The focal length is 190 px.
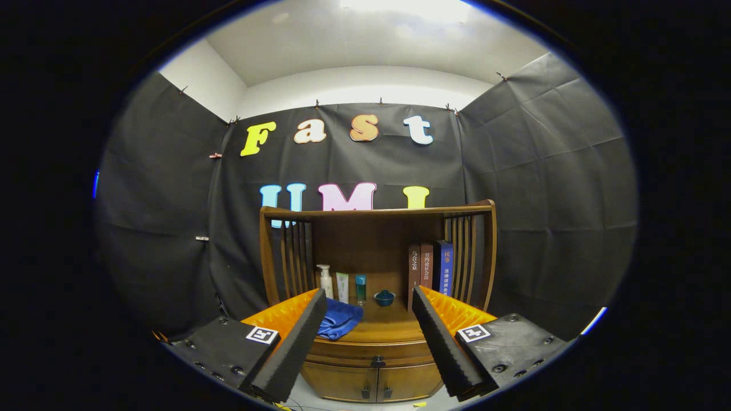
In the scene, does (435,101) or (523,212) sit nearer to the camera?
(523,212)

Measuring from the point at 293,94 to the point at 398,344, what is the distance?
1892mm

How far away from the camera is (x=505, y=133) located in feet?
2.49

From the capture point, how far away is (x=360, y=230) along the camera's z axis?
726mm

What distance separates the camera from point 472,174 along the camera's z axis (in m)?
1.07

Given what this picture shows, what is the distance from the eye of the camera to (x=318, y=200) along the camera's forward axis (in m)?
1.05

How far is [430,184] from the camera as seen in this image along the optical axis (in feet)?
3.51

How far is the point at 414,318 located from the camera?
491 mm

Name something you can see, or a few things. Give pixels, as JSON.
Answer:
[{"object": "drawer", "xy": [378, 362]}]

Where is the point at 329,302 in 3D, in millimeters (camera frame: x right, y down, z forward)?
(-122, 322, 516)

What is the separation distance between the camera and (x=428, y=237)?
2.258 ft

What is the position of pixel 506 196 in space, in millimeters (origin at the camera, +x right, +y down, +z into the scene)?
(735, -106, 794)

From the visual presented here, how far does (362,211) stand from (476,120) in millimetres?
1230

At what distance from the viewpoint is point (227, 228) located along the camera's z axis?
1024 mm

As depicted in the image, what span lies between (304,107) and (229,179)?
823 mm

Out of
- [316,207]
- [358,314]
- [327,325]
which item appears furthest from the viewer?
[316,207]

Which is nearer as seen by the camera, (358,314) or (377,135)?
(358,314)

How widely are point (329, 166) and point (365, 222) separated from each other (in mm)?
547
